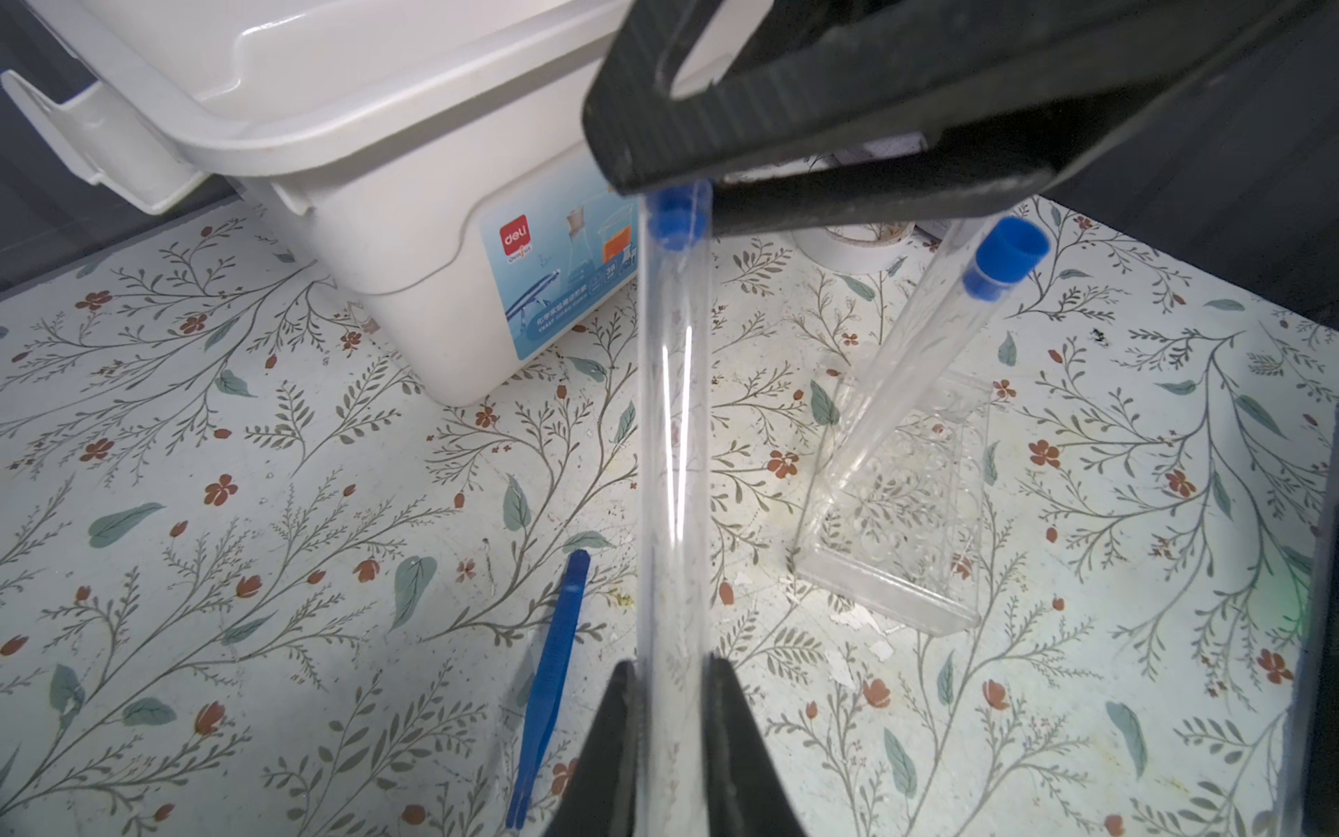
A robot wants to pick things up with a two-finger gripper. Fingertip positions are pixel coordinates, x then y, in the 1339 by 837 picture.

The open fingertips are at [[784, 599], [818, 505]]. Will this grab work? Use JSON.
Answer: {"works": false, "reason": "slips"}

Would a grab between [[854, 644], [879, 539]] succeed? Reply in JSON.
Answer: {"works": true}

